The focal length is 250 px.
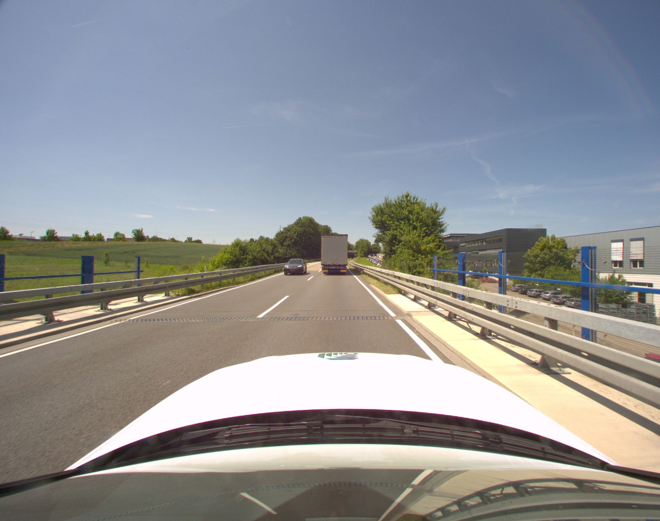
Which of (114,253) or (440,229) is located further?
(114,253)

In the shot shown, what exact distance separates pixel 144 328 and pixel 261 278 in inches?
591

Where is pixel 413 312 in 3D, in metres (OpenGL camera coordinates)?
(2.09, -1.38, -6.55)

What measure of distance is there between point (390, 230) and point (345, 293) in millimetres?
19669

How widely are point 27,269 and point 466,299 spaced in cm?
7122

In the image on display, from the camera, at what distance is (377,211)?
94.9ft

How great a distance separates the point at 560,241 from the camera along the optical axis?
5220 cm

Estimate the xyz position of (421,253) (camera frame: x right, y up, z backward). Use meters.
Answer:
(7.94, 0.52, -22.72)

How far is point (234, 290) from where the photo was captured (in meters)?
12.6

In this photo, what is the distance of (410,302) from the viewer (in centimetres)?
797

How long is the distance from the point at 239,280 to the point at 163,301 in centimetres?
790

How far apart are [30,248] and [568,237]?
130 meters

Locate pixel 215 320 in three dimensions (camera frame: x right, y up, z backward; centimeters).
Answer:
(-303, -153, -627)

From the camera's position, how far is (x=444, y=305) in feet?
18.0

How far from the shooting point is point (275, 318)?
21.0ft

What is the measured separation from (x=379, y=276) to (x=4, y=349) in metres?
13.2

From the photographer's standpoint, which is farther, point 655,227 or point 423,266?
point 655,227

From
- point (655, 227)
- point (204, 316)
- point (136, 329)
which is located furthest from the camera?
point (655, 227)

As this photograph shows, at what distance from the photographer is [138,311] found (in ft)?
24.4

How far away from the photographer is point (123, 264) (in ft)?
173

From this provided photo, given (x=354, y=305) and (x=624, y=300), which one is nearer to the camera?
(x=354, y=305)

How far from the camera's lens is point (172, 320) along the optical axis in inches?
249

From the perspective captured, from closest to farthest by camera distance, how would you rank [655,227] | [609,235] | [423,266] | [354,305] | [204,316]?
[204,316]
[354,305]
[423,266]
[655,227]
[609,235]
